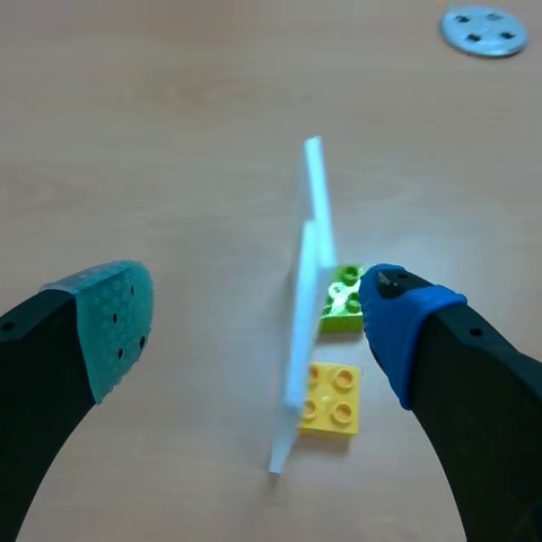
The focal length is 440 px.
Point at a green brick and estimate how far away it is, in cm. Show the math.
Location: (342, 305)
Edges: (340, 332), (341, 266)
Apparent span = √((341 - 340)² + (332 - 266)²) = 66 px
Real span ≈ 3.7 cm
Distance = focal length × real span / apparent span = 440 × 3.7 / 66 = 24.7 cm
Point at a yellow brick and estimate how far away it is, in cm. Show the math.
Location: (329, 411)
Edges: (328, 432), (333, 364)
Apparent span = √((333 - 328)² + (432 - 364)²) = 68 px
Real span ≈ 3.2 cm
Distance = focal length × real span / apparent span = 440 × 3.2 / 68 = 20.7 cm
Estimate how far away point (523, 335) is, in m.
0.252
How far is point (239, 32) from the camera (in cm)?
39.3
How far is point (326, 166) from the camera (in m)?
0.314
